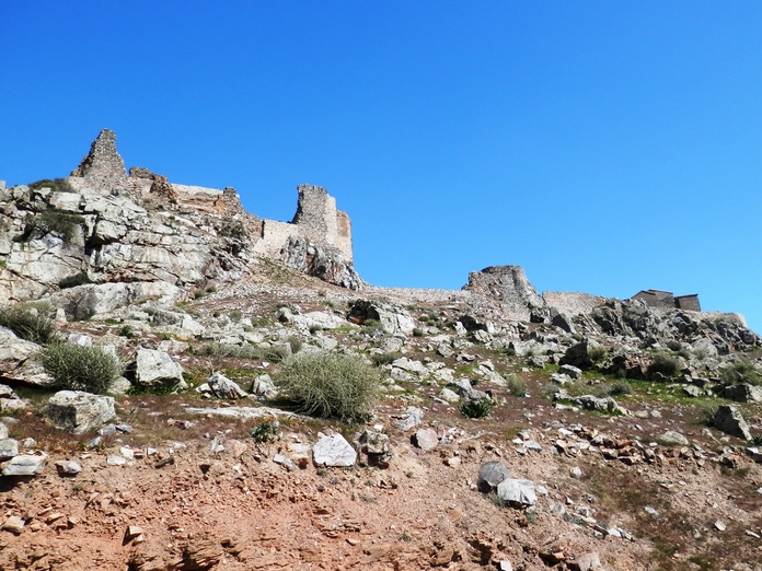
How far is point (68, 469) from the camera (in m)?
6.137
